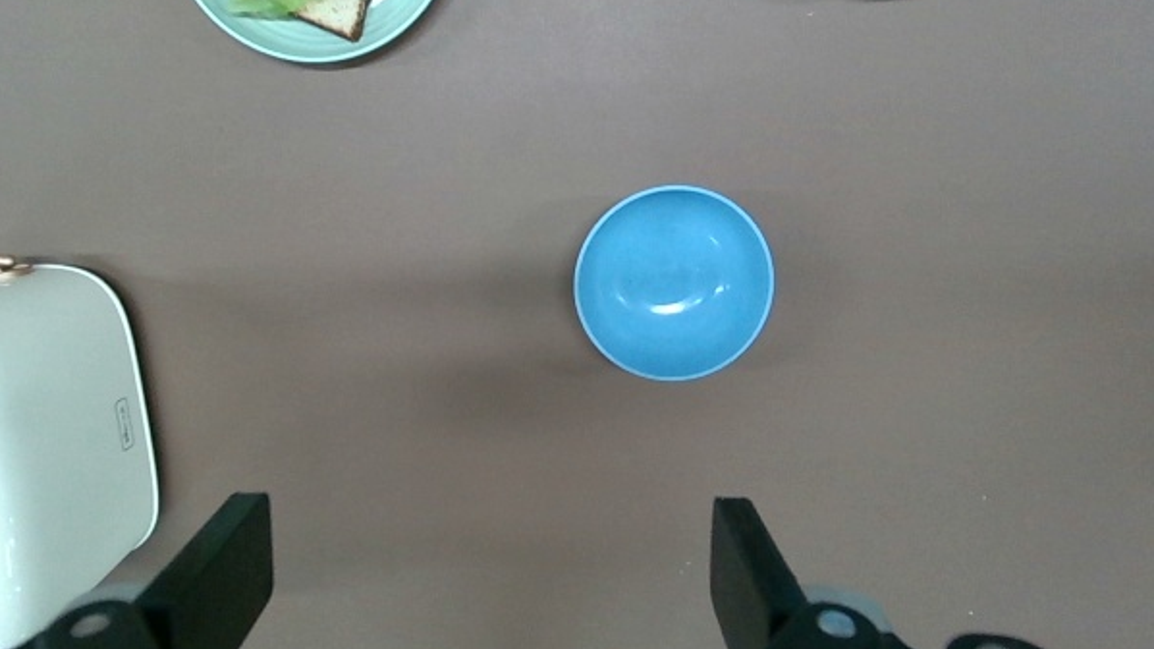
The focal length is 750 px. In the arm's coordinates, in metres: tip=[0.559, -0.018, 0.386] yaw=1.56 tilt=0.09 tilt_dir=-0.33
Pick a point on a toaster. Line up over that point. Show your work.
Toaster: at (37, 452)
Spot straight below the gripper: (544, 222)
Offset right in the image ≈ -0.301 m
Offset up in the image ≈ -0.112 m
Image right, in the arm's axes = (cos(yaw), sin(yaw)) = (cos(1.56), sin(1.56)) = (0.011, 1.000)
Image up, in the arm's axes = (-sin(yaw), cos(yaw)) = (-1.000, 0.011)
Move = offset right * image right + offset up * image up = -0.301 * (0.011, 1.000) + (-0.112) * (-1.000, 0.011) = (0.109, -0.302) m
Goal = tip + move = (0.559, -0.018) + (0.109, -0.302) = (0.668, -0.320) m
Distance to move = sqrt(0.109^2 + (-0.302)^2) = 0.321 m
Lined up already (within 0.02 m)? 0.321 >= 0.02, so no
